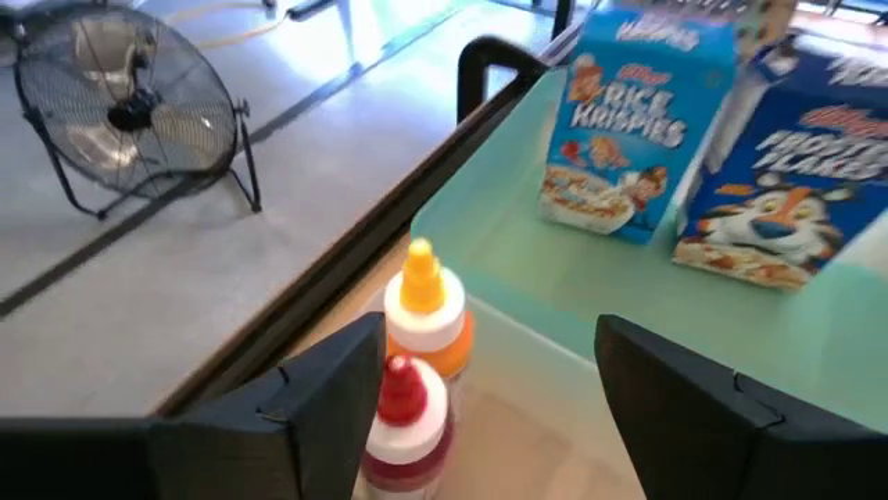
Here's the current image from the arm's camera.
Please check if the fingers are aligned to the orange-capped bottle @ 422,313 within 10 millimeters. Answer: No
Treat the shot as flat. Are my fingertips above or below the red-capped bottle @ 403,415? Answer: Above
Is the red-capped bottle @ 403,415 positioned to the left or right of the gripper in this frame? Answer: Left
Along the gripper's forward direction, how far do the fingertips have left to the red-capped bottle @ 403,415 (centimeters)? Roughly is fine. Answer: 1 centimeter
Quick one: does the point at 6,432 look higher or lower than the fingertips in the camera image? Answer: Lower
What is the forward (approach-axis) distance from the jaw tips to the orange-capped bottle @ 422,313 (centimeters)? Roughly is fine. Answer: 3 centimeters
